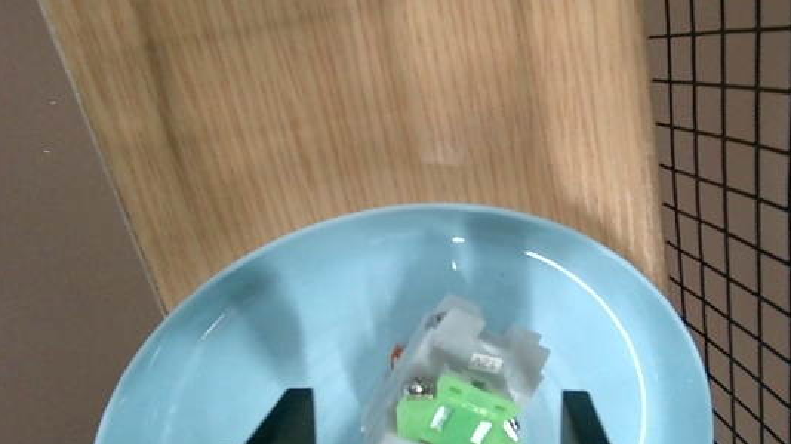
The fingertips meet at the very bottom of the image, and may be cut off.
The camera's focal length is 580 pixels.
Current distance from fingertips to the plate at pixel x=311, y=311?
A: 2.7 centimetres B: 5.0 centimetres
B
